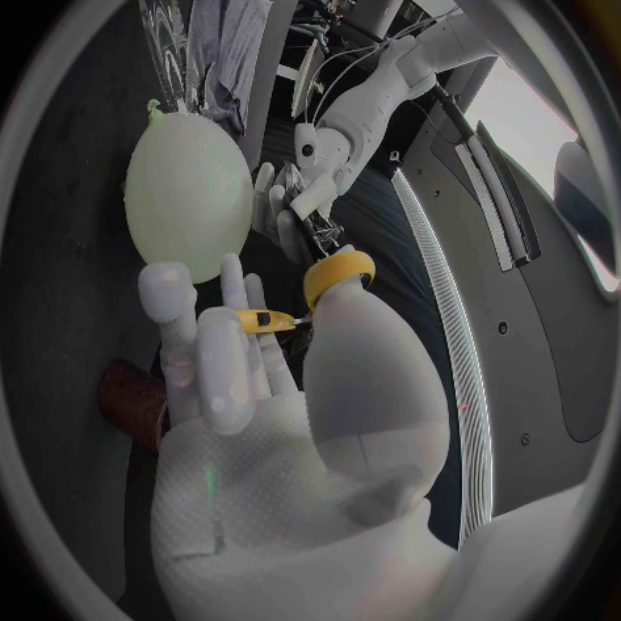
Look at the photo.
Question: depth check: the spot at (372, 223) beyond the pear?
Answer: There isn't a pear in this view.

